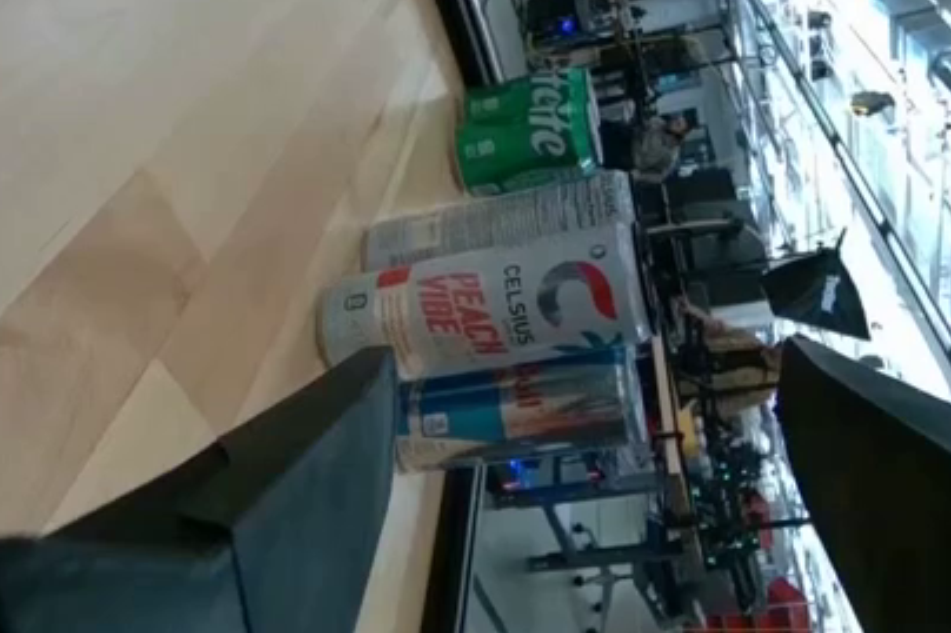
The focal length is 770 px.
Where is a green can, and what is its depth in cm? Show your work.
Pixel: (523, 142)
Opposite edges: (456, 148), (596, 116)
Span in the image = sqrt((596 - 456)^2 + (148 - 116)^2) = 144 px
Real span ≈ 12.1 cm
Depth = focal length * real span / span in the image = 770 * 12.1 / 144 = 64.7 cm
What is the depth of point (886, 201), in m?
4.783
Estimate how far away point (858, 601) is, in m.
0.089
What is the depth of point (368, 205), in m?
0.466
